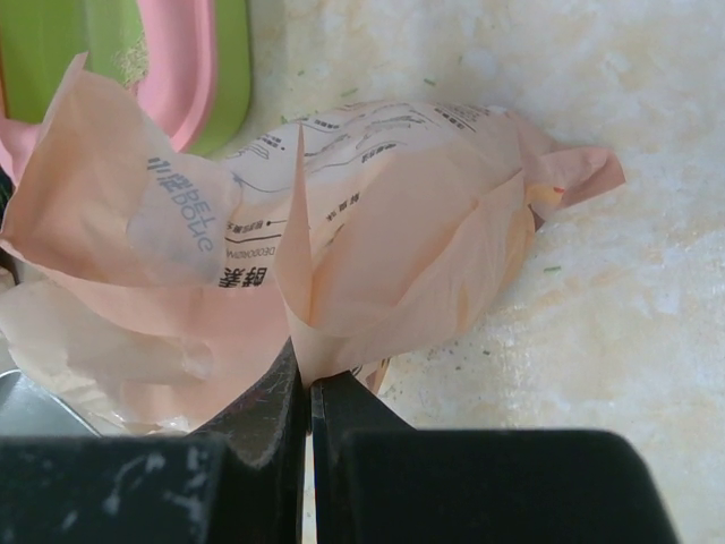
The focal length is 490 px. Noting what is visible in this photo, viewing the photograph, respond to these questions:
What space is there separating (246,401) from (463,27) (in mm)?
327

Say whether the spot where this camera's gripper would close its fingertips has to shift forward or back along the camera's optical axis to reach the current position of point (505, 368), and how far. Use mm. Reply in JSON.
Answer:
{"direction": "forward", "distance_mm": 189}

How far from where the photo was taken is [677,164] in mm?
290

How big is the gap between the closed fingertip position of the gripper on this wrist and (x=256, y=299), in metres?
0.03

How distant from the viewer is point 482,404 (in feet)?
1.13

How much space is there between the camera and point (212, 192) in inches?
6.97

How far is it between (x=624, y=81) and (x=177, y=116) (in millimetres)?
292

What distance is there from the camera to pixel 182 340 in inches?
6.35

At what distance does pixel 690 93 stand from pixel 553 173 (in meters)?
0.08

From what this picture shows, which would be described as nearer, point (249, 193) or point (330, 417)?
point (330, 417)

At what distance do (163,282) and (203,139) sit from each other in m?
0.26

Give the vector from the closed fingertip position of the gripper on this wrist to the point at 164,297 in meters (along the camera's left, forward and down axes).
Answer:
(0.052, 0.014, -0.013)

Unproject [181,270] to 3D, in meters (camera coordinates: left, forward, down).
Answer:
(0.063, 0.166, -0.001)

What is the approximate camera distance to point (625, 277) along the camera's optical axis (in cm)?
30.3

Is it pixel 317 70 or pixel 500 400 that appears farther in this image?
pixel 317 70

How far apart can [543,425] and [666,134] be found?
191 mm

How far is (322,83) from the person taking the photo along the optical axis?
0.39 meters

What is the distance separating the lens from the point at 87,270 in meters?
0.16

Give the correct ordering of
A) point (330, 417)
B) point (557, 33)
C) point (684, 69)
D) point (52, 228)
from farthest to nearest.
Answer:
1. point (557, 33)
2. point (684, 69)
3. point (52, 228)
4. point (330, 417)

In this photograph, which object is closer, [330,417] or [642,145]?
[330,417]

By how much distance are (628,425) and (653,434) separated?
1.3 centimetres

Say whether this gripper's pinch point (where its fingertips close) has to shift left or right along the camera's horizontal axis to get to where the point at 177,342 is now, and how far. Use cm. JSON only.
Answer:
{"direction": "left", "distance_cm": 4.8}

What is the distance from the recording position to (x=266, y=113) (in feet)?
1.37

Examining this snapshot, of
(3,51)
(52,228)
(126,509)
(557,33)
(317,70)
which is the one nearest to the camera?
(126,509)

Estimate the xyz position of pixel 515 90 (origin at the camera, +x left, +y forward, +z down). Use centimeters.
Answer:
(-9.9, 32.7, -11.9)

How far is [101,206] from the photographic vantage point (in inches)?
6.54

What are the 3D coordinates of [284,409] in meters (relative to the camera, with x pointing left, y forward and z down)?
(0.014, 0.087, 0.025)
